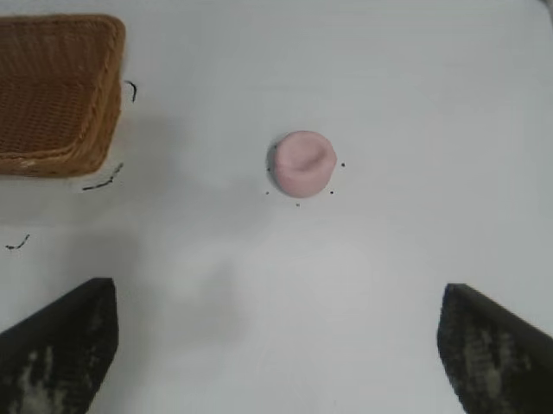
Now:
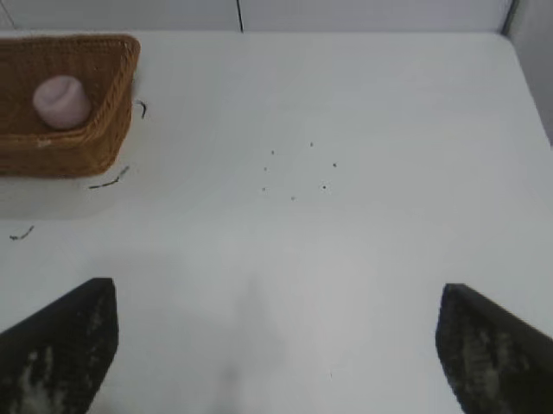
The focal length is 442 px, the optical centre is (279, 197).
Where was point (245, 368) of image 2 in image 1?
[249, 397]
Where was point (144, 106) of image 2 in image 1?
[134, 87]
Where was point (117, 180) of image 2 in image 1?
[110, 181]
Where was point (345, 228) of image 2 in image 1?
[348, 241]
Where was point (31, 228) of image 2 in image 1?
[27, 236]
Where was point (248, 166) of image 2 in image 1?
[248, 164]
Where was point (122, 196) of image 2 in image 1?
[118, 199]
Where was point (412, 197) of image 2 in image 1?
[420, 203]
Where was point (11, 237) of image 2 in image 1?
[8, 247]
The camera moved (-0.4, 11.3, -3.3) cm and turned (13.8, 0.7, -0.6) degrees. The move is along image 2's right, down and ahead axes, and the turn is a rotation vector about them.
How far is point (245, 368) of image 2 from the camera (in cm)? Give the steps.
Match in image 1: (249, 397)
Lens distortion: small
Without the rotation = (249, 397) rotated by (-13.8, -0.7, 0.6) degrees = (235, 544)
Shift in y = 544 - 368 = 176 px
Pixels from centre = 544 - 197 = 347 px
Depth = (focal length * move down - pixels from centre * move ahead) / shift = (442 * 11.3 - 347 * (-3.3)) / 176 = (4994.6 - (-1145.1)) / 176 = 6139.7 / 176 = 34.9 cm
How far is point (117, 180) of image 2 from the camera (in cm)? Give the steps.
Match in image 1: (110, 181)
Lens distortion: small
Without the rotation = (110, 181) rotated by (-13.8, -0.7, 0.6) degrees = (100, 287)
Shift in y = 287 - 180 = 107 px
Pixels from centre = 287 - 197 = 90 px
Depth = (focal length * move down - pixels from centre * move ahead) / shift = (442 * 11.3 - 90 * (-3.3)) / 107 = (4994.6 - (-297)) / 107 = 5291.6 / 107 = 49.5 cm
